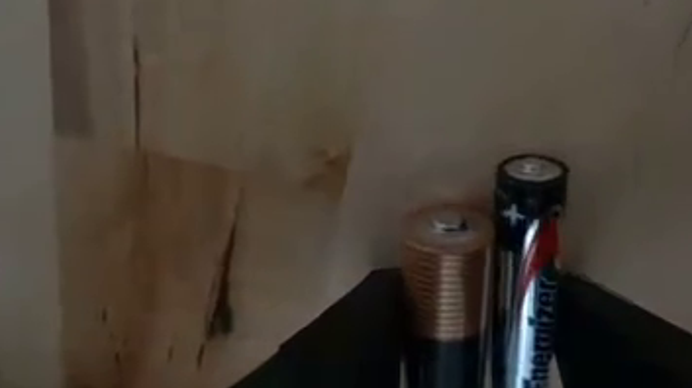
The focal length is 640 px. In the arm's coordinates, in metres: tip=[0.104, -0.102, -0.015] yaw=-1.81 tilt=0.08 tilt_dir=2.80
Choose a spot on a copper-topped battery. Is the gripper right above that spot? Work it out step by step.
Copper-topped battery: pixel (445, 341)
Going straight down, the gripper lands at: (476, 296)
Error right in the image ≈ -0.006 m
Error up in the image ≈ 0.003 m
Image right, in the arm's axes = (cos(yaw), sin(yaw)) = (cos(-1.81), sin(-1.81)) = (-0.237, -0.972)
Image up, in the arm's axes = (-sin(yaw), cos(yaw)) = (0.972, -0.237)
Move = error right × image right + error up × image up = -0.006 × (-0.237, -0.972) + 0.003 × (0.972, -0.237) = (0.004, 0.005) m
Target = tip + move = (0.104, -0.102) + (0.004, 0.005) = (0.108, -0.097) m
Distance to move = √(0.004² + 0.005²) = 0.006 m
Lined up (within 0.02 m)? 0.006 < 0.02, so yes
